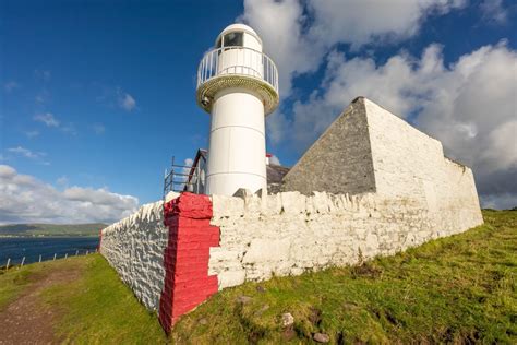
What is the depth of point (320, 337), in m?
3.722
